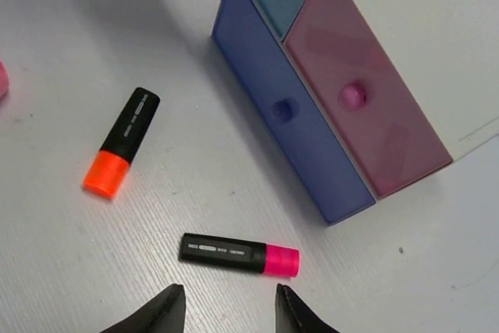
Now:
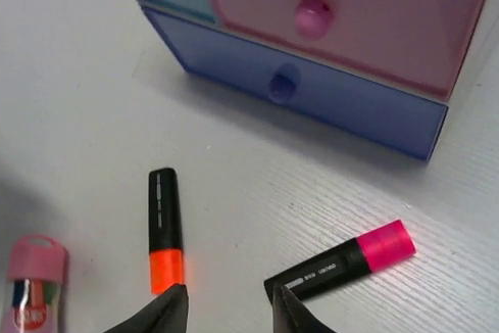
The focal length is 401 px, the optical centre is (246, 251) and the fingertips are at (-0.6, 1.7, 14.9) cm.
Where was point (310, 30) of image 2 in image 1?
[347, 102]
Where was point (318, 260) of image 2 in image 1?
[234, 243]
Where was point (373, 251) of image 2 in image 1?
[273, 261]
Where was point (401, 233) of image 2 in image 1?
[295, 260]
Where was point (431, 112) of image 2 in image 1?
[362, 199]
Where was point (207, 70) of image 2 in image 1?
[229, 53]
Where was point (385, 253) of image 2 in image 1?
[278, 266]
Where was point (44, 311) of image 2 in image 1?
out of view
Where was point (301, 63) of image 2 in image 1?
[311, 110]
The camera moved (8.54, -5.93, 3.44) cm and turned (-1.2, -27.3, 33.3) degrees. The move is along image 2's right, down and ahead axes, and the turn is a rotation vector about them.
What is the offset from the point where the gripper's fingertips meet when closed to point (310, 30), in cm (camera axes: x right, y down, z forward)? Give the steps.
In image 1: (347, 102)
Lens distortion: small
With the camera's turn undone = (347, 102) rotated by (1.2, 27.3, -33.3) degrees = (447, -39)
Parallax in x = 447 - 310 = 137 px
Pixels from centre = 447 - 246 = 201 px
Depth = (focal length * move right - pixels from centre * move ahead) / parallax = (401 * 8.54 - 201 * 3.44) / 137 = (3424.54 - 691.44) / 137 = 2733.1 / 137 = 19.9 cm
Right of the camera = (x - centre x) * depth / focal length = (310 - 246) * 19.9 / 401 = 3.2 cm
Down from the camera = (y - centre y) * depth / focal length = (30 - 251) * 19.9 / 401 = -11.0 cm
Offset = (right, down, depth) - fingertips = (3.2, -11.0, 19.9) - (-0.6, 1.7, 14.9) = (3.8, -12.7, 5.0) cm
Between the fingers? no
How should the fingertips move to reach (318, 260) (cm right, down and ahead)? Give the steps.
In image 1: (234, 243)
Lens distortion: small
With the camera's turn undone = (234, 243) rotated by (1.2, 27.3, -33.3) degrees = (420, 184)
Parallax in x = 420 - 318 = 102 px
Pixels from centre = 420 - 246 = 174 px
Depth = (focal length * move right - pixels from centre * move ahead) / parallax = (401 * 8.54 - 174 * 3.44) / 102 = (3424.54 - 598.56) / 102 = 2825.98 / 102 = 27.7 cm
Right of the camera = (x - centre x) * depth / focal length = (318 - 246) * 27.7 / 401 = 5.0 cm
Down from the camera = (y - centre y) * depth / focal length = (260 - 251) * 27.7 / 401 = 0.6 cm
Offset = (right, down, depth) - fingertips = (5.0, 0.6, 27.7) - (-0.6, 1.7, 14.9) = (5.6, -1.1, 12.8) cm
Between the fingers? no
